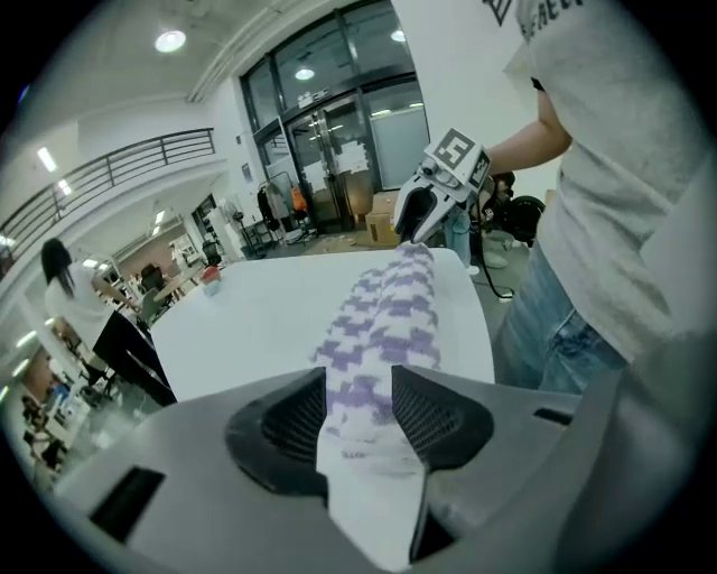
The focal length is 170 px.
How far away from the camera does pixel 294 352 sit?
10.33 inches

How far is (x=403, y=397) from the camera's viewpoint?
8.7 cm

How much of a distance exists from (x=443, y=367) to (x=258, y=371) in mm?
279

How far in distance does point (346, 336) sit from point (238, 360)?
0.717ft

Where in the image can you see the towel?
(387, 320)

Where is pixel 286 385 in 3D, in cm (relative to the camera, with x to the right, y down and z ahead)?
(-3.3, 4.3, 6.6)

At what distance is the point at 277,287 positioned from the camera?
0.473 meters

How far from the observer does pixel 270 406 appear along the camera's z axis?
0.050 metres

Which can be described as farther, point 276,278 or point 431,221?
point 276,278

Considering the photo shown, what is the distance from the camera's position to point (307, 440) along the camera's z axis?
6.6cm

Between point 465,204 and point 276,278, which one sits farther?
point 276,278

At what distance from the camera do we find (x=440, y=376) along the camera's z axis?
0.070 m

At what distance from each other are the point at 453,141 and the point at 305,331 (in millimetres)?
385

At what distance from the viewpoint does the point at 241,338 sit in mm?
319

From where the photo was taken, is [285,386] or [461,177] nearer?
[285,386]

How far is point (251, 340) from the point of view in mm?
307

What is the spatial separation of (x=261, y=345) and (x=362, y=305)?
0.207 metres

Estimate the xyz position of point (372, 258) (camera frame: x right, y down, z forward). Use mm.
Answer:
(37, -89, 496)
